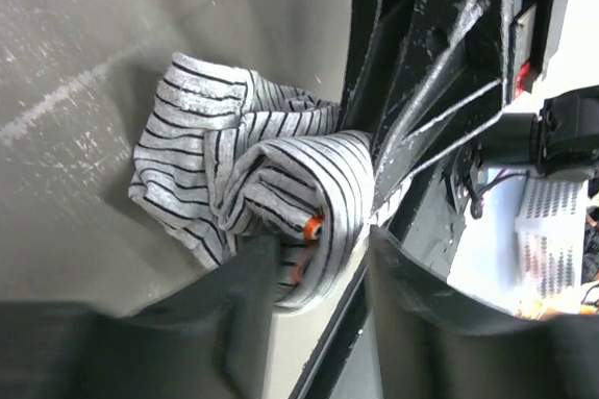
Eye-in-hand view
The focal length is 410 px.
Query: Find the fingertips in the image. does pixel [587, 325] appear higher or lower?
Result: lower
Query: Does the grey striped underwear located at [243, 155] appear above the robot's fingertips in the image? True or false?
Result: true
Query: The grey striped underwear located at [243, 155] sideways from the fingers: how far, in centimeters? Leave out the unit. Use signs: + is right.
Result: -2.7
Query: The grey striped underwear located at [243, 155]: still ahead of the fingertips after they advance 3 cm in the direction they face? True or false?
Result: false
